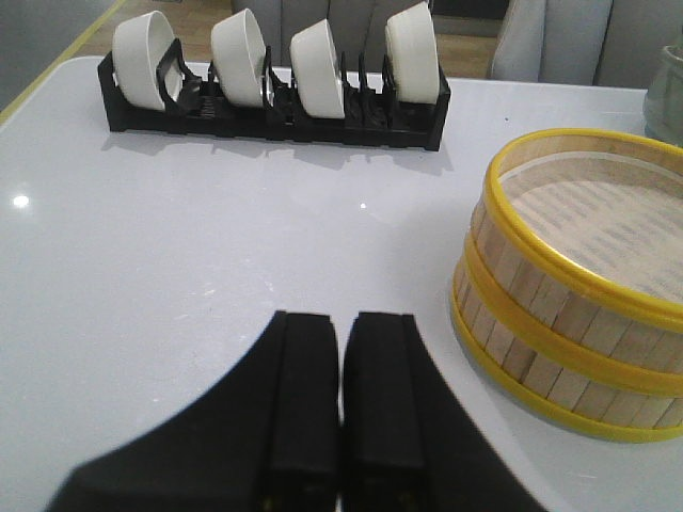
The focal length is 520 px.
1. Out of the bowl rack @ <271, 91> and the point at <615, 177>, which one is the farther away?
bowl rack @ <271, 91>
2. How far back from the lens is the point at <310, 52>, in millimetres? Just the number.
600
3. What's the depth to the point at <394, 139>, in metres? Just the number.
0.652
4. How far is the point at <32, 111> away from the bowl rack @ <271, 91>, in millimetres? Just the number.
297
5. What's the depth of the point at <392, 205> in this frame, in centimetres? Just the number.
56.7
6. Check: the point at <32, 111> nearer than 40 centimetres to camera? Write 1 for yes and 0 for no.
0
